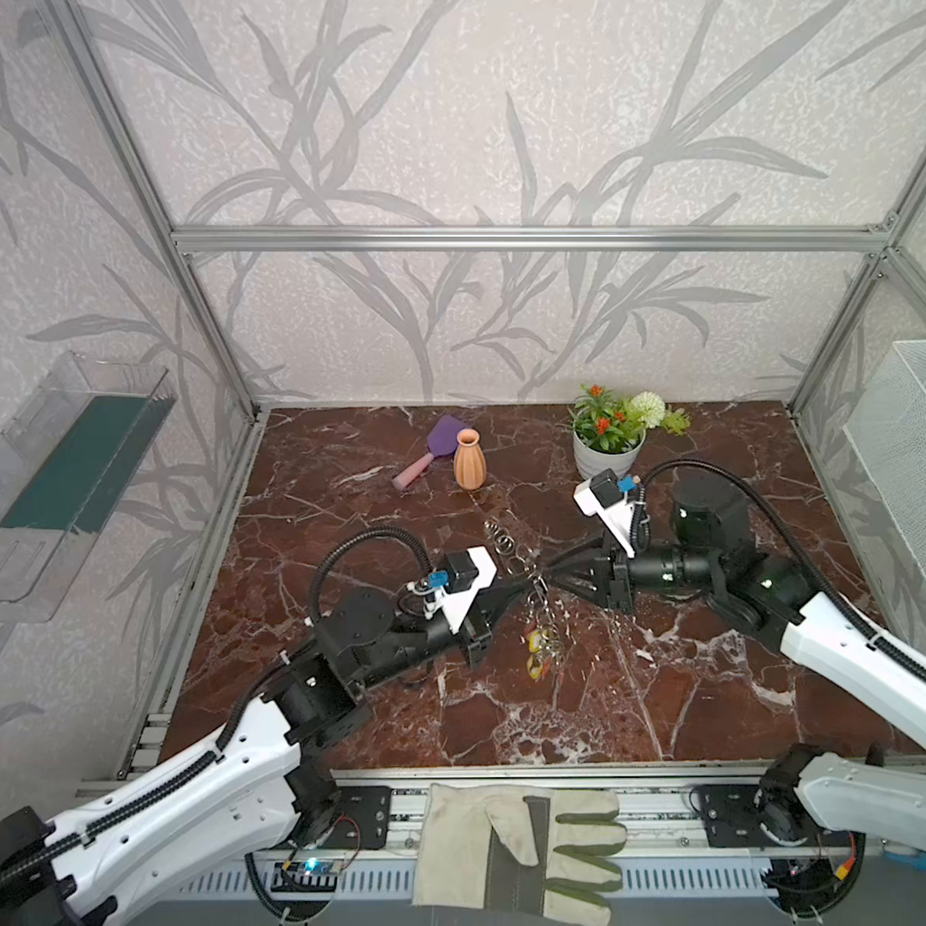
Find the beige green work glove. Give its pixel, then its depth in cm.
(482, 853), 72.4 cm
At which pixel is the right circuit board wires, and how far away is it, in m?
(806, 886), 0.722 m
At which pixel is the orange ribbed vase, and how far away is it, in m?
(470, 467), 1.034 m
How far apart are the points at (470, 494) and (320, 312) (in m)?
0.45
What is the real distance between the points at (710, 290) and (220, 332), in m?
0.92
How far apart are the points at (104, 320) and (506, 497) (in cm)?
69.1
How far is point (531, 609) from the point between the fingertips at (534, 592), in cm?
2.8
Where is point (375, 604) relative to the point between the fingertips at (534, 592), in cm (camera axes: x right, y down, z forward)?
-15.3, -1.6, -11.4
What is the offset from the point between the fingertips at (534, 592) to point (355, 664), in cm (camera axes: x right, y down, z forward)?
-17.3, 4.1, -11.1
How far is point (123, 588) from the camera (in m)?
0.87
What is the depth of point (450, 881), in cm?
70.7
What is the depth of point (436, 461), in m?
1.14
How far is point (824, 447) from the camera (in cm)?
119.8
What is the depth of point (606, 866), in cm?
71.3
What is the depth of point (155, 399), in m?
0.75
